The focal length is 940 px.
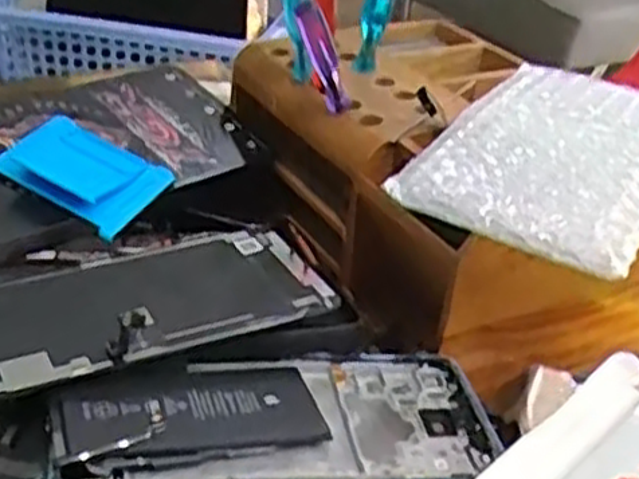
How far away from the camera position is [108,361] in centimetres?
33.9

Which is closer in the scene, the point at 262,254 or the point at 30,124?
the point at 262,254

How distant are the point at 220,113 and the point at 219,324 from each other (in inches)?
6.93

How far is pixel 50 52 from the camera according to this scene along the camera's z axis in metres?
0.63

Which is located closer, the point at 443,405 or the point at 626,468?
the point at 626,468

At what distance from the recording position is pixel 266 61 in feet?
1.62

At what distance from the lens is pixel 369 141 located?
42.5cm

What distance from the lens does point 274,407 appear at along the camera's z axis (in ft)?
1.15

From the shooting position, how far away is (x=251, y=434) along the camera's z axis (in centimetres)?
33.8

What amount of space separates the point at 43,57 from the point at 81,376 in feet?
1.19

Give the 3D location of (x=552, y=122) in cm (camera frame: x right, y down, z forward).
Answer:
(9.5, -4.8, 39.9)

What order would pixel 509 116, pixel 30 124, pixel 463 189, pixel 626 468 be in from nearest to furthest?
1. pixel 626 468
2. pixel 463 189
3. pixel 509 116
4. pixel 30 124

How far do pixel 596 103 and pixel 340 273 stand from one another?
137mm

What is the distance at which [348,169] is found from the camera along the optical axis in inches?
16.64

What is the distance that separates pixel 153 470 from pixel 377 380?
4.08 inches

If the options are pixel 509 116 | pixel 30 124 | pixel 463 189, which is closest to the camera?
pixel 463 189

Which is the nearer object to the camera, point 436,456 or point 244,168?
point 436,456

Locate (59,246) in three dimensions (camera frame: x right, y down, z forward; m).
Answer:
(-0.117, 0.003, 0.415)

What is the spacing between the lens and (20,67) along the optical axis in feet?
2.17

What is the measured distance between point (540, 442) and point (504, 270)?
0.07 m

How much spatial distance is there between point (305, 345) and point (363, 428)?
0.04 meters

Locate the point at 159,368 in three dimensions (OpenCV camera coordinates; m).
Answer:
(-0.060, 0.048, 0.347)

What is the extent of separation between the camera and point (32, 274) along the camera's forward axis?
1.307ft
